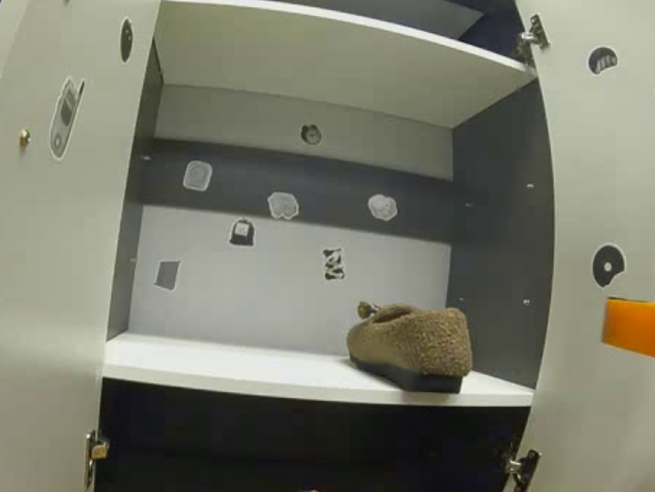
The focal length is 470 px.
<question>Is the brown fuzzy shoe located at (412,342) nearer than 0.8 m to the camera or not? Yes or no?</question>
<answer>yes</answer>
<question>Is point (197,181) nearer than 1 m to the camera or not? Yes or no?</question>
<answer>yes</answer>
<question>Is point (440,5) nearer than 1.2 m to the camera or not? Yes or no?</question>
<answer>yes</answer>
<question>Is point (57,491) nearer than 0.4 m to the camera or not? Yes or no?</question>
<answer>yes</answer>
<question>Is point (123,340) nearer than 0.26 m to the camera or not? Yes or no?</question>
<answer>no</answer>
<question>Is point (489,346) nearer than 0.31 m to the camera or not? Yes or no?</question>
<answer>no</answer>
